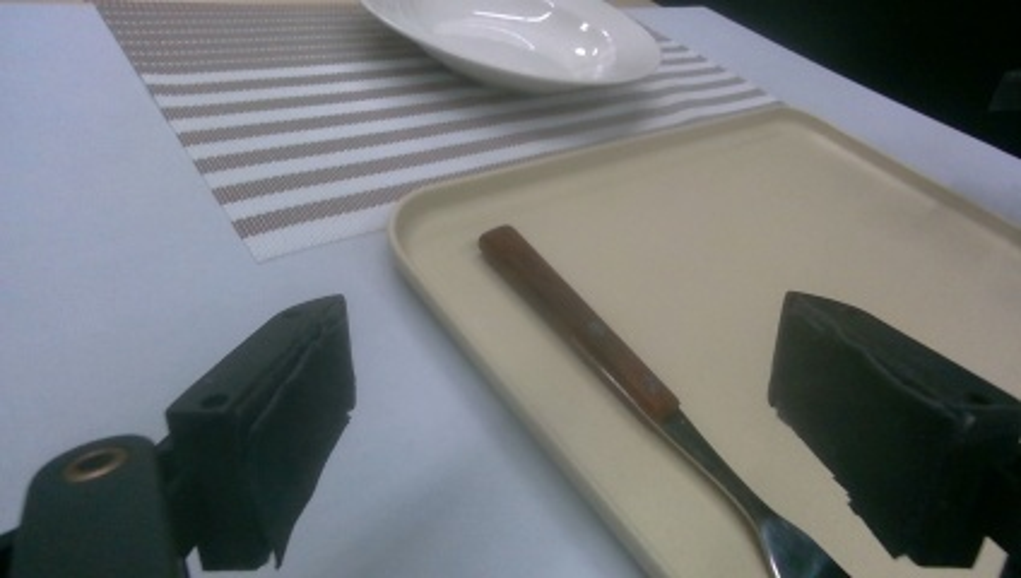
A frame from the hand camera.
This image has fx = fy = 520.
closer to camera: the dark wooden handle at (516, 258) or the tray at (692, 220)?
The nearer one is the dark wooden handle.
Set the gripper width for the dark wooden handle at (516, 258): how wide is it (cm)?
Maybe 1.5 centimetres.
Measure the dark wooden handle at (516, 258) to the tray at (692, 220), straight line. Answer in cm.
Looks like 11.9 centimetres.
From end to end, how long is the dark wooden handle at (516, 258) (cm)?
Estimated 10.0 centimetres.
